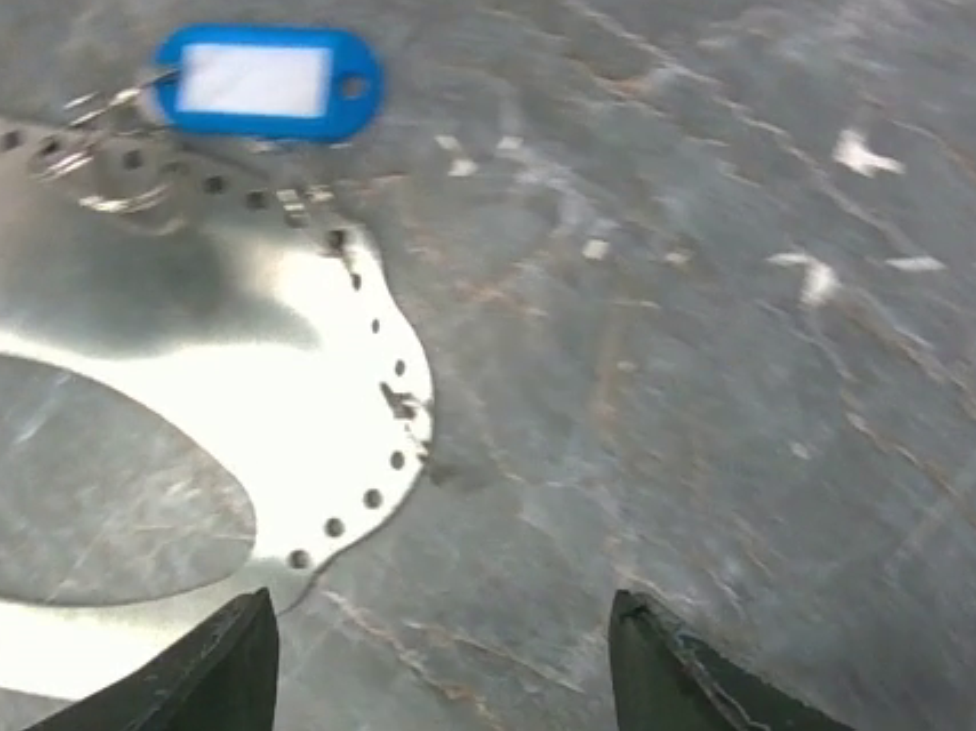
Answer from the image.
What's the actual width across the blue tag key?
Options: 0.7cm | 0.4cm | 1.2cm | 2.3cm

2.3cm

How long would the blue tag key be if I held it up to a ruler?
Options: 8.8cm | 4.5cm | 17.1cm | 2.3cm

4.5cm

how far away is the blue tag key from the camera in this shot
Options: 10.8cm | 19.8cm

19.8cm

